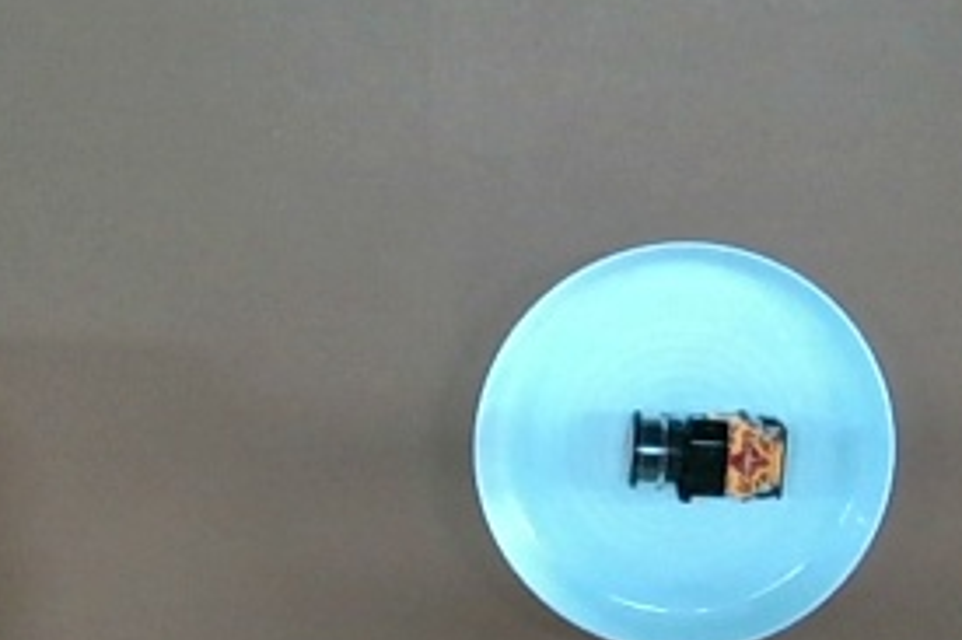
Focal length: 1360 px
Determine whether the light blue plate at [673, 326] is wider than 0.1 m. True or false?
True.
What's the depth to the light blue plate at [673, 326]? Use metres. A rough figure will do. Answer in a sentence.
From where the picture was taken, the light blue plate at [673, 326] is about 0.60 m away.
